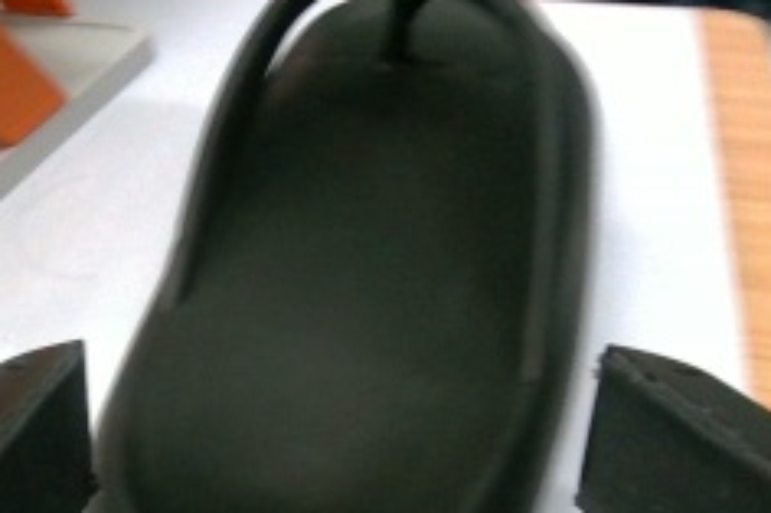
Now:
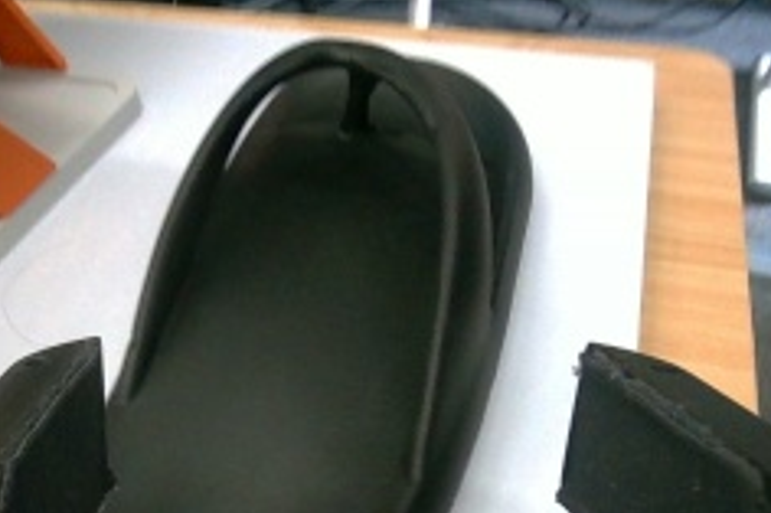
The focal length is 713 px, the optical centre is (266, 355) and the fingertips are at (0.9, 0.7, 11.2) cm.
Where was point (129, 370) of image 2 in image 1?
[174, 275]
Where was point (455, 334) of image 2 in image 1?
[559, 233]
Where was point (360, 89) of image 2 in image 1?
[403, 19]
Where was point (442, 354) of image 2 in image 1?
[550, 247]
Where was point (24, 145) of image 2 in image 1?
[34, 70]
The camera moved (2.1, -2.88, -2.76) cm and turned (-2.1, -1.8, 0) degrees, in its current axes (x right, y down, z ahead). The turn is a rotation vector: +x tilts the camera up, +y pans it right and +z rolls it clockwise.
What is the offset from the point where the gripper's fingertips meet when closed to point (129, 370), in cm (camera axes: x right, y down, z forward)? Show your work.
In image 1: (174, 275)
Lens distortion: small
With the camera's turn undone = (174, 275) rotated by (2.1, 1.8, 0) degrees = (196, 249)
Shift in y = 249 - 370 = -121 px
Pixels from centre = 249 - 355 = -106 px
Depth = (focal length × move down - pixels from centre × move ahead) / shift = (713 × (-2.88) - (-106) × (-2.76)) / (-121) = (-2053.44 - 292.56) / (-121) = -2346 / (-121) = 19.4 cm
Right of the camera = (x - centre x) × depth / focal length = (129 - 266) × 19.4 / 713 = -3.7 cm
Down from the camera = (y - centre y) × depth / focal length = (370 - 355) × 19.4 / 713 = 0.4 cm
Offset = (right, down, depth) - fingertips = (-3.7, 0.4, 19.4) - (0.9, 0.7, 11.2) = (-4.6, -0.3, 8.2) cm
If I closed now, would that point be between the fingertips? no
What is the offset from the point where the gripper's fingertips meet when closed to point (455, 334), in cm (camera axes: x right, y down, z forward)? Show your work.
In image 1: (559, 233)
Lens distortion: small
With the camera's turn undone = (559, 233) rotated by (2.1, 1.8, 0) degrees = (588, 204)
Shift in x = 588 - 455 = 133 px
Pixels from centre = 588 - 266 = 322 px
Depth = (focal length × move right - pixels from centre × move ahead) / shift = (713 × 2.1 - 322 × (-2.76)) / 133 = (1497.3 - (-888.72)) / 133 = 2386.02 / 133 = 17.9 cm
Right of the camera = (x - centre x) × depth / focal length = (455 - 266) × 17.9 / 713 = 4.7 cm
Down from the camera = (y - centre y) × depth / focal length = (334 - 355) × 17.9 / 713 = -0.5 cm
Offset = (right, down, depth) - fingertips = (4.7, -0.5, 17.9) - (0.9, 0.7, 11.2) = (3.8, -1.2, 6.7) cm
If I closed now, would that point be between the fingertips? no
